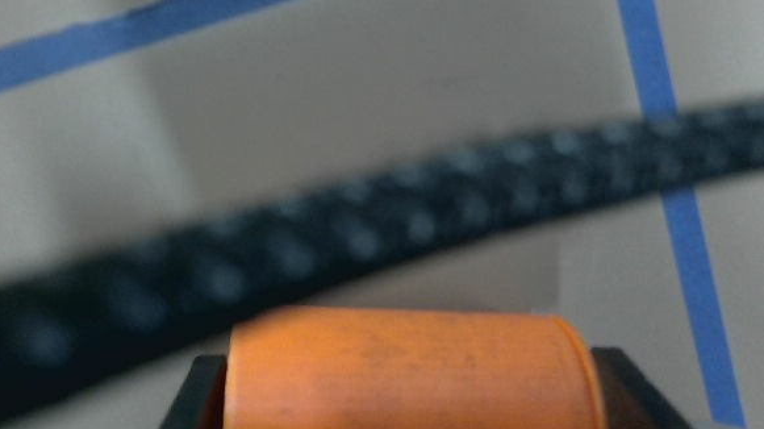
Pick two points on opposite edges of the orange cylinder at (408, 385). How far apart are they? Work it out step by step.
Actual span ≈ 7.6 cm
Edge pixels: (226, 385), (598, 385)
Span in the image = 598 - 226 = 372 px
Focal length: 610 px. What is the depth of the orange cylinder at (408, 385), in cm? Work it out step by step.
Distance = focal length * actual span / span in the image = 610 * 7.6 / 372 = 12.5 cm
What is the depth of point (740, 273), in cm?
17.7
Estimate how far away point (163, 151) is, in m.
0.15
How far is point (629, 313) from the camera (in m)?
0.17
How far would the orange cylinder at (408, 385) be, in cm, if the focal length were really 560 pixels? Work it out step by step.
Distance = focal length * actual span / span in the image = 560 * 7.6 / 372 = 11.4 cm
